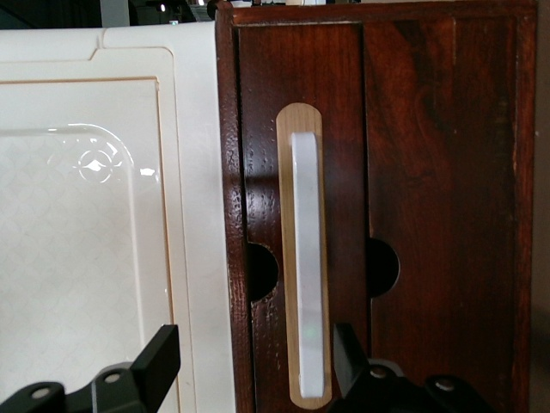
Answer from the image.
[request] How far is the point at x=313, y=128 from me, looking through this camera in meters? Number only.
[reply] 0.212
[request] Kindly provide the distance between the point @ x=307, y=258 and the point at x=363, y=335. I need it in meters. Number only.
[reply] 0.080
[request] Find the distance between the point at x=446, y=113 and the camera. I need it in meters. Number only.
[reply] 0.213
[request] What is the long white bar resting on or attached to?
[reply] It is on a pale wood strip with rounded ends, in front of the dark wooden drawers.
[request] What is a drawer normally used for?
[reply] A drawer is normally used for storing things.
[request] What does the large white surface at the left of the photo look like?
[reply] It is a shiny, glossy white panel with a raised border.
